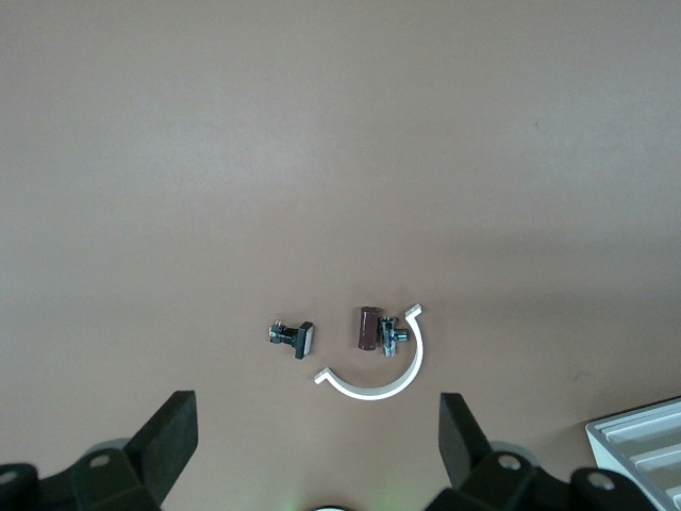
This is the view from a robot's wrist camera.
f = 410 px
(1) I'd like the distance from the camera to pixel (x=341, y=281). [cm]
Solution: Approximately 62.8 cm.
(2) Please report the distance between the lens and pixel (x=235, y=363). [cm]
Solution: Its depth is about 66.2 cm.
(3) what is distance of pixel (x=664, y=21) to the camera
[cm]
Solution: Its depth is about 54.0 cm.
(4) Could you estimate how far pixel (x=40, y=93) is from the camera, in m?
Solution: Around 0.604 m.
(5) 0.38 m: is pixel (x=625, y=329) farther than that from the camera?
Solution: yes
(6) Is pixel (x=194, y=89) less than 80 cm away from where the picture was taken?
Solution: yes
